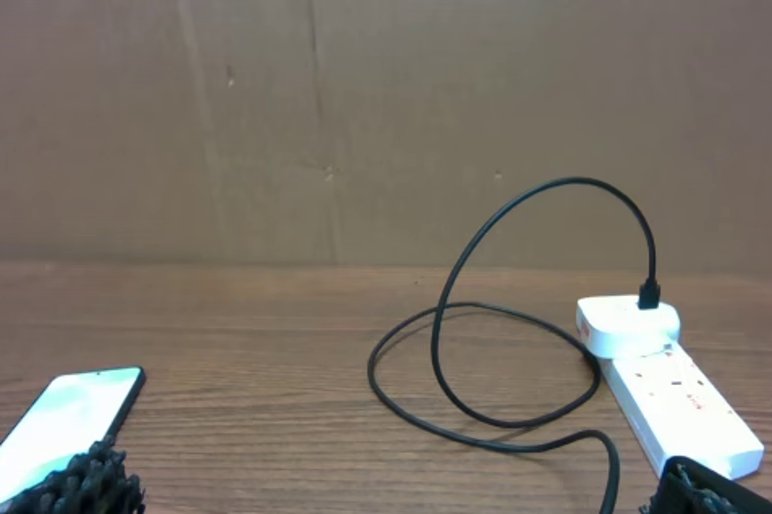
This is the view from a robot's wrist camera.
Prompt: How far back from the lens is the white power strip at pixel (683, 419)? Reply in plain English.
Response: 33.6 centimetres.

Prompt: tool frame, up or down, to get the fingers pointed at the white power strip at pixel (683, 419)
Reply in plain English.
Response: It's down in the gripper's frame.

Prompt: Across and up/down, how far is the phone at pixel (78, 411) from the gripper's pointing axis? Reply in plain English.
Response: You'd move 24.7 centimetres left and 17.7 centimetres down.

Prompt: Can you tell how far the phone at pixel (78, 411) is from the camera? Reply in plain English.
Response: About 39.5 centimetres.

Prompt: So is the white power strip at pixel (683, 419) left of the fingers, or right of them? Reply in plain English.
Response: Should be right.

